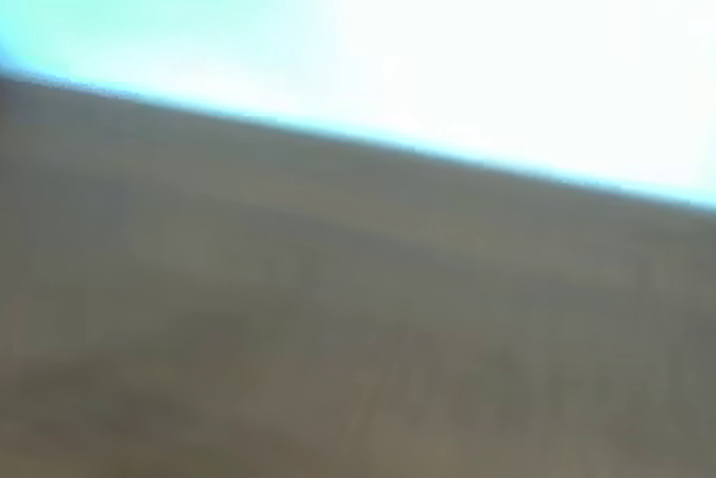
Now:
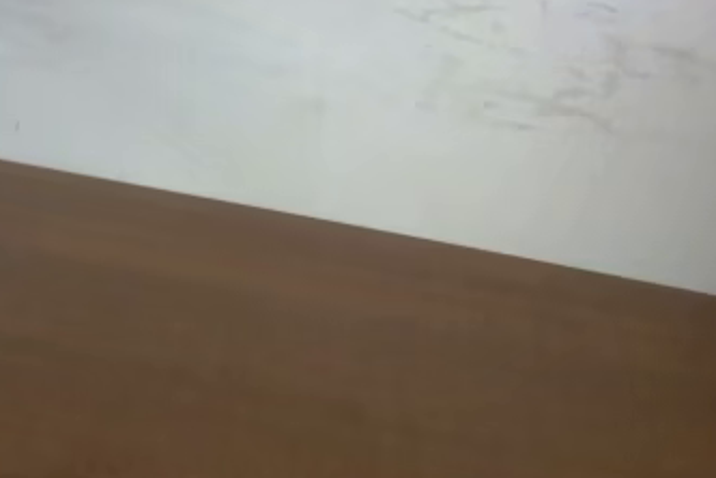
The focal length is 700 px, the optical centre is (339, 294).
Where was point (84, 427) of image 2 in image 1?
[301, 377]
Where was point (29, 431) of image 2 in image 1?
[261, 379]
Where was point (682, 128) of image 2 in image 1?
out of view
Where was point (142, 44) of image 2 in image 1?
[329, 7]
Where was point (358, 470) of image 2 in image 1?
[521, 424]
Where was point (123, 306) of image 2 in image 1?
[321, 264]
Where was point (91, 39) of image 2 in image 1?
[283, 5]
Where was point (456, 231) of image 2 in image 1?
[625, 179]
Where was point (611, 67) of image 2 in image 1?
out of view
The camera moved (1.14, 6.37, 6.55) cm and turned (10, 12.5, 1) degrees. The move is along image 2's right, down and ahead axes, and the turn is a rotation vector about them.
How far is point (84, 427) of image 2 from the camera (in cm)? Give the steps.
Same point in image 1: (301, 377)
Lens distortion: small
Corrected for the turn = (301, 377) rotated by (-10, -12.5, -1) degrees = (141, 513)
Parallax in y = 513 - 427 = 86 px
Pixels from centre = 513 - 294 = 219 px
Depth = (focal length * move down - pixels from centre * move ahead) / parallax = (700 * 6.37 - 219 * 6.55) / 86 = (4459 - 1434.45) / 86 = 3024.55 / 86 = 35.2 cm
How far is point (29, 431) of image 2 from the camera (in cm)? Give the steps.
Same point in image 1: (261, 379)
Lens distortion: small
Corrected for the turn = (261, 379) rotated by (-10, -12.5, -1) degrees = (96, 518)
Parallax in y = 518 - 431 = 87 px
Pixels from centre = 518 - 294 = 224 px
Depth = (focal length * move down - pixels from centre * move ahead) / parallax = (700 * 6.37 - 224 * 6.55) / 87 = (4459 - 1467.2) / 87 = 2991.8 / 87 = 34.4 cm
